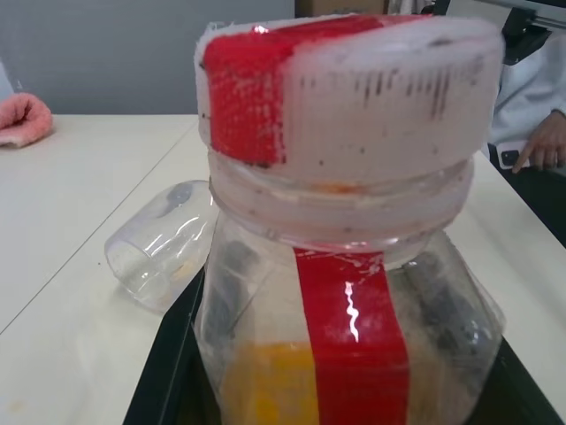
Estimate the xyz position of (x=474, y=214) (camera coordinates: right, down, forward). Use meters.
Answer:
(0.178, 0.001, 0.323)

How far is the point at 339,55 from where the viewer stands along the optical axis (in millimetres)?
66

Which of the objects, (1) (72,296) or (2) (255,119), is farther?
(1) (72,296)

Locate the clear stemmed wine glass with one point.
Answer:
(164, 244)

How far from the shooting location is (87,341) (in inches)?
8.70

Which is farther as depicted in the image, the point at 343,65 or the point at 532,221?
the point at 532,221

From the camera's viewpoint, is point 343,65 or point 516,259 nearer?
point 343,65

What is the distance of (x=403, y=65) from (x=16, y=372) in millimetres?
262

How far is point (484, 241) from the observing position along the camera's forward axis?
290 millimetres

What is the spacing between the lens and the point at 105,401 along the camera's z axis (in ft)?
0.615

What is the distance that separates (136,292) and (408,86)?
0.225m

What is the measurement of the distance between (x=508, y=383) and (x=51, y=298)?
288 millimetres

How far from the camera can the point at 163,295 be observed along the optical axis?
0.765 feet

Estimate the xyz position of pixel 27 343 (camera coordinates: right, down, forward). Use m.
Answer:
(-0.168, 0.085, 0.221)

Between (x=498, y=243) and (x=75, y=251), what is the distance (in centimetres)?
36.1

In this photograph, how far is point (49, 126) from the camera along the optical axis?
55.5cm

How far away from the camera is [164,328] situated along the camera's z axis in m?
0.068

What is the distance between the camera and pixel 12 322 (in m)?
0.235
